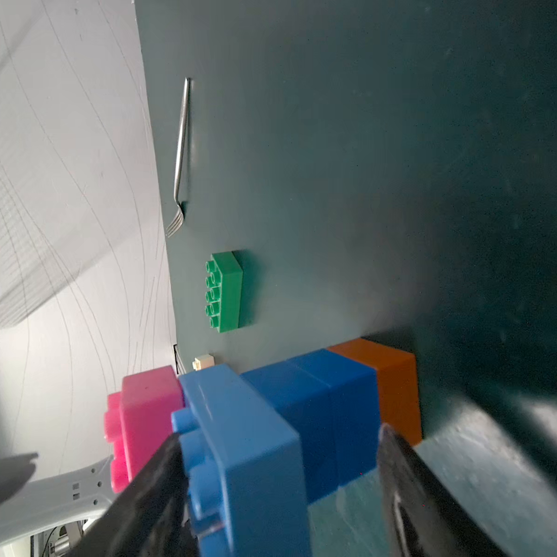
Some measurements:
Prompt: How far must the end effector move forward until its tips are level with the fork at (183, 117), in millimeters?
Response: 352

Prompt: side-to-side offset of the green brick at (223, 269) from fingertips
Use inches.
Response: 1.7 left

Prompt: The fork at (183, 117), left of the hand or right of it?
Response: left

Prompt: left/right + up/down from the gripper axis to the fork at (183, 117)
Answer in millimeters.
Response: 113 left; 77 up

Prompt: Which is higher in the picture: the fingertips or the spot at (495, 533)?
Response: the fingertips

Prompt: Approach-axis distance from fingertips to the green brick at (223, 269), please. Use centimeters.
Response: 17.3

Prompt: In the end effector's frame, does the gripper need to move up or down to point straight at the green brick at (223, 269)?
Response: down

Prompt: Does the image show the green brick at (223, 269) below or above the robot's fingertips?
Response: above

